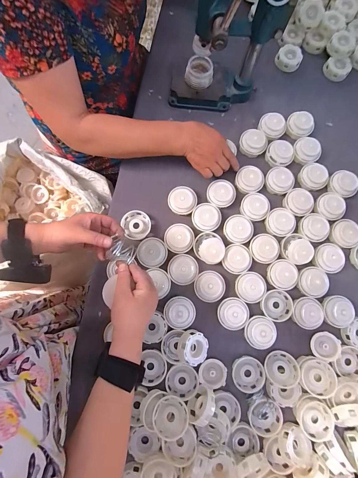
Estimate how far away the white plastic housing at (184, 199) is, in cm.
52.6
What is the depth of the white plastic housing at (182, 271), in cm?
48.4
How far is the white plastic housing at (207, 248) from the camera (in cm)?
50.5
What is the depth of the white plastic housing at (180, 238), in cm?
50.2
